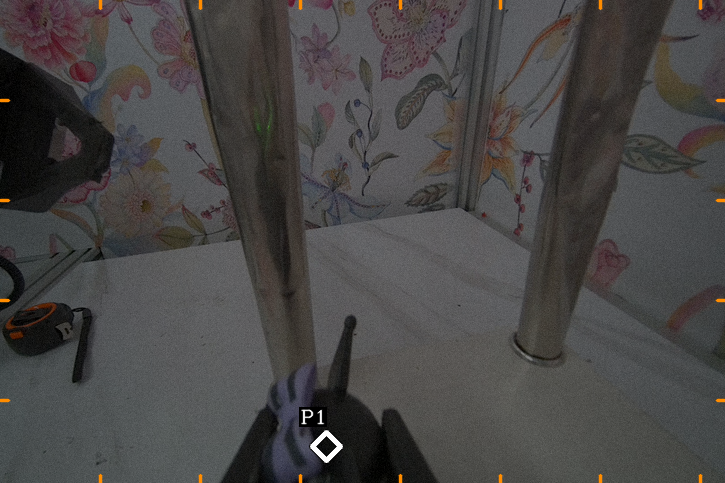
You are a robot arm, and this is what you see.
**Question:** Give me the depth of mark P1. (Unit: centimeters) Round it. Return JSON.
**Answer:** {"value_cm": 7}

